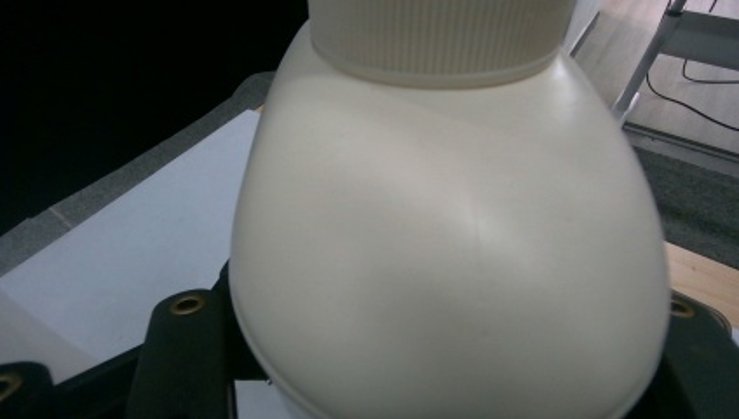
Which is at a greater distance from the camera, point [196, 185] or point [234, 79]? point [234, 79]
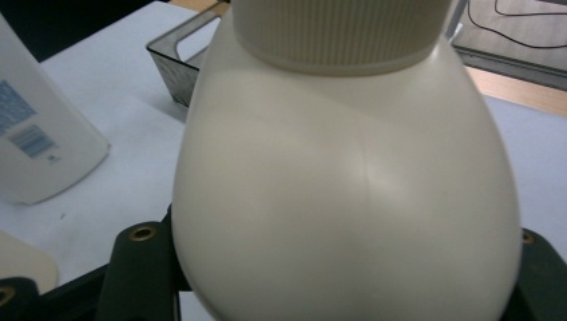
Which is at a greater distance from the camera, point [198, 39] or point [84, 171]? point [198, 39]
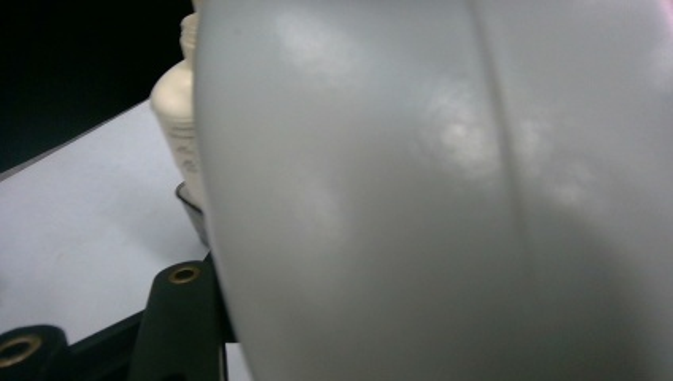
Which is at a greater distance from the camera, point [75, 261] or point [153, 162]? point [153, 162]
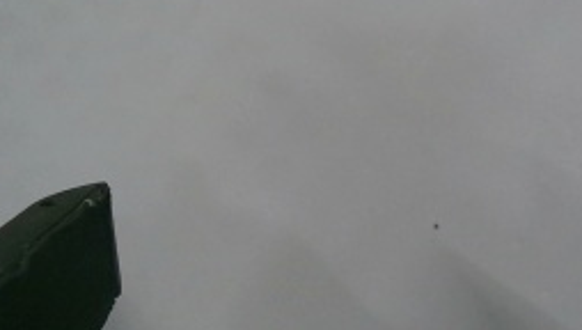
Which is at a greater distance from the camera, point [548, 280] or point [340, 44]? point [340, 44]
